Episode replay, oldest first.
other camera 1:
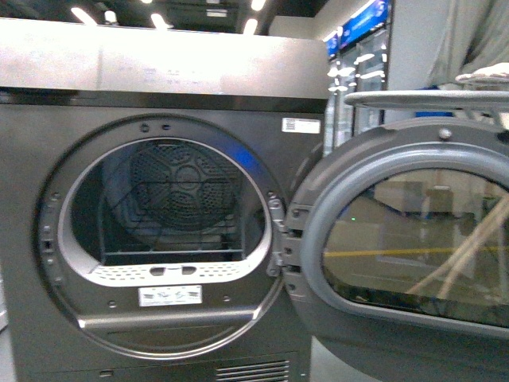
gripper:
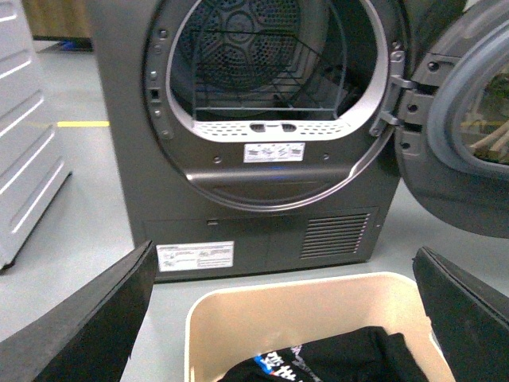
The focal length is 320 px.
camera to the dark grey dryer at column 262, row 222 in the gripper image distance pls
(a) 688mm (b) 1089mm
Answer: a
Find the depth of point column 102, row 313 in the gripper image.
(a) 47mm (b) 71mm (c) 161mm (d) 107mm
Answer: b
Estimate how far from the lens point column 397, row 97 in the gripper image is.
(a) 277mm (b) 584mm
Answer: b
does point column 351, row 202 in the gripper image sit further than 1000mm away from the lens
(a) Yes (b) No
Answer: b
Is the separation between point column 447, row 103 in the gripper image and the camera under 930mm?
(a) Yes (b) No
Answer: a
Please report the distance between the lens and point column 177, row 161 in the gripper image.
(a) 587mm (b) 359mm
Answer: a
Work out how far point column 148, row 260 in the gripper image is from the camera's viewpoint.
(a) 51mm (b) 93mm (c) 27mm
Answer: b
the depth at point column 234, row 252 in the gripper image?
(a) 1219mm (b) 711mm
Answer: b
